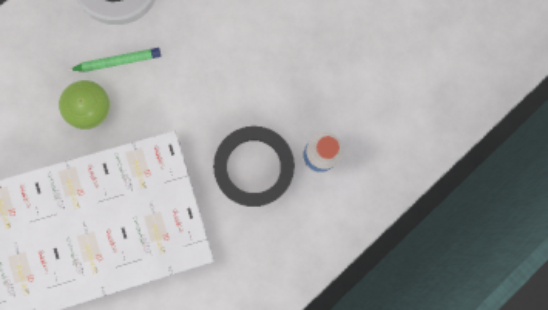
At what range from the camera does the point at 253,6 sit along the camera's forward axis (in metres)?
1.286

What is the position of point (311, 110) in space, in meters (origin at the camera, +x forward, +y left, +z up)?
(1.275, -0.054, 0.065)

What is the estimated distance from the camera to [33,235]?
1.189m

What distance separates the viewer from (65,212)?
3.916 ft

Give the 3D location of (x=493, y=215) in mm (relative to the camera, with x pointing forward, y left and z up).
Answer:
(1453, -368, -102)

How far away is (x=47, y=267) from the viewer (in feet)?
3.889

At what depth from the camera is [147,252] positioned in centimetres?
119.3

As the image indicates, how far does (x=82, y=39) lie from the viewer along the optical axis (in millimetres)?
1270

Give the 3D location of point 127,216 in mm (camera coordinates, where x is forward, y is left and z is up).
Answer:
(1197, 193, -82)

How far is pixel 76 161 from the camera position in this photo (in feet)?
3.940

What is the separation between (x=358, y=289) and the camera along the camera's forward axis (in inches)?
75.96

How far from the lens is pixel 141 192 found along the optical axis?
3.940 feet
